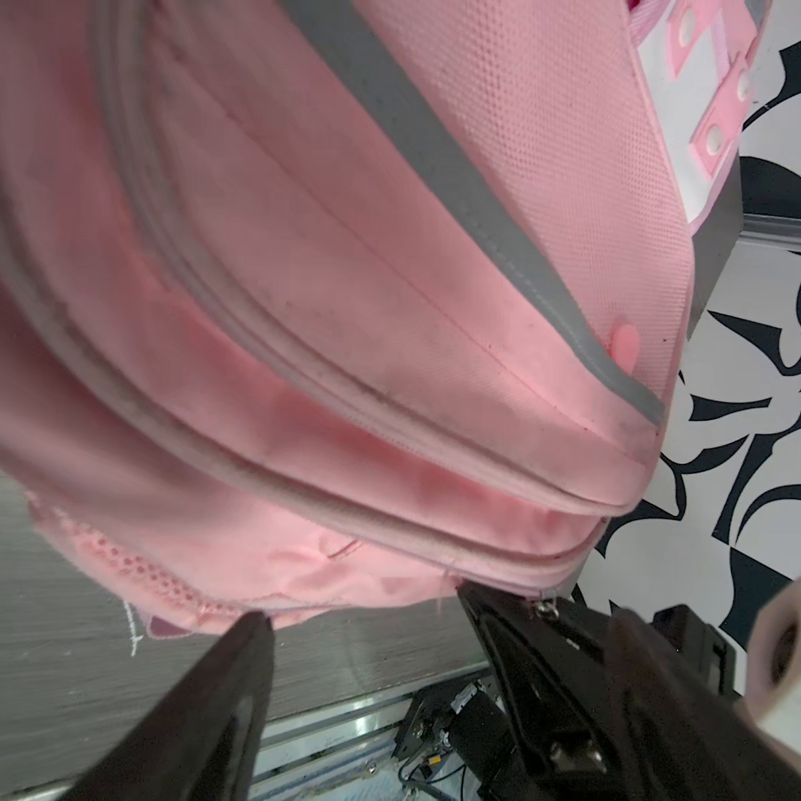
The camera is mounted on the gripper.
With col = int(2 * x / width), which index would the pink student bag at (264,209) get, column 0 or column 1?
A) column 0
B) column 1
A
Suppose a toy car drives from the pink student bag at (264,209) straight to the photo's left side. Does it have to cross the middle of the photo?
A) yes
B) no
B
